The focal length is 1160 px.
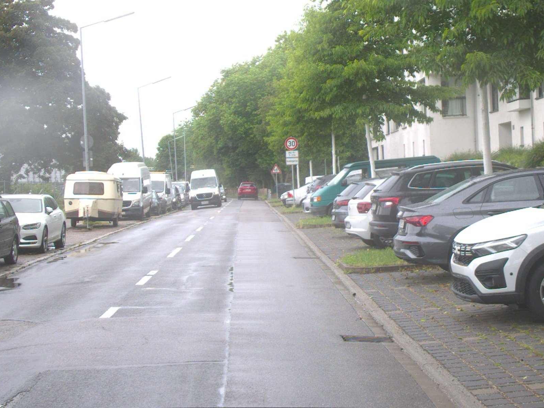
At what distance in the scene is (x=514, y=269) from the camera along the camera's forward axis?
35.8ft

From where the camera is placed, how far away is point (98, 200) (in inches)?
1750

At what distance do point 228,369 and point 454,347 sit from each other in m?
2.45

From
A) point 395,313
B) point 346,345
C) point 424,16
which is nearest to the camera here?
point 346,345

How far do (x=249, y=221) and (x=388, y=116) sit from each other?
19543 millimetres

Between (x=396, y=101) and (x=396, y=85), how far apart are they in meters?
1.20

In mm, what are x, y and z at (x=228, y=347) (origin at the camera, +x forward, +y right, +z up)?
(11116, -414, -1359)

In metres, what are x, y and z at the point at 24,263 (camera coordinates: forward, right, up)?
(24.94, -5.31, -1.26)

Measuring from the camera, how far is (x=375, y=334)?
12.5 m

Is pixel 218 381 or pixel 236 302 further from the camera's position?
pixel 236 302

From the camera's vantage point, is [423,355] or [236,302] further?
[236,302]

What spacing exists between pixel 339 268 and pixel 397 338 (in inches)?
367

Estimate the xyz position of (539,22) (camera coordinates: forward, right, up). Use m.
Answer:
(17.64, 4.04, 2.72)

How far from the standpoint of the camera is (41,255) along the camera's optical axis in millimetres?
29822

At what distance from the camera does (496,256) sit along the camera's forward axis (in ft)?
36.6

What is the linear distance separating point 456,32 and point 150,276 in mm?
6669

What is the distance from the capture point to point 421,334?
11.9 meters

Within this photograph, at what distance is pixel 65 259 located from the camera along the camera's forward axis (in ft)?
92.7

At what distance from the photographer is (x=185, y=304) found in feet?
49.6

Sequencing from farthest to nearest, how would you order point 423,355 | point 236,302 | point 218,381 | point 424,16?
point 424,16
point 236,302
point 423,355
point 218,381

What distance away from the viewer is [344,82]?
35669 millimetres

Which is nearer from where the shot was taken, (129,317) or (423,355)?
(423,355)

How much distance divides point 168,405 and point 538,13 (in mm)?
10860
